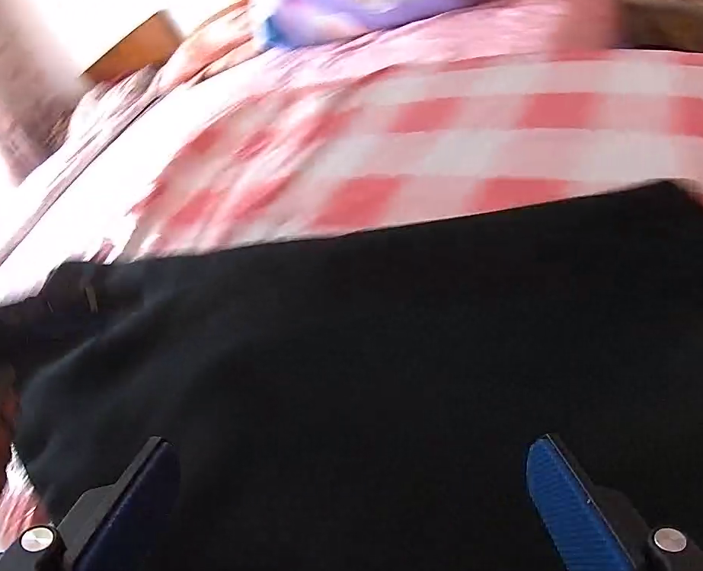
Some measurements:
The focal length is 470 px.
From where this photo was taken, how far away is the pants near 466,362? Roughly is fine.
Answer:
213 millimeters
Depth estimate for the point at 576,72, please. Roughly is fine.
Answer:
365 millimeters
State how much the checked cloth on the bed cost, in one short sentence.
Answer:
The photo can't show what the checked cloth cost.
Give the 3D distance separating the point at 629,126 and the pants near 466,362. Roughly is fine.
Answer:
228 millimeters
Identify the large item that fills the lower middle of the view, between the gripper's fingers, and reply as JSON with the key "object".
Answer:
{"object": "black fabric, possibly a garment"}
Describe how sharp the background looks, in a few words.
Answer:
Blurry, with motion smear
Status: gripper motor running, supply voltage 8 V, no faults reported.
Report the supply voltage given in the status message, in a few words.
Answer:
8 V
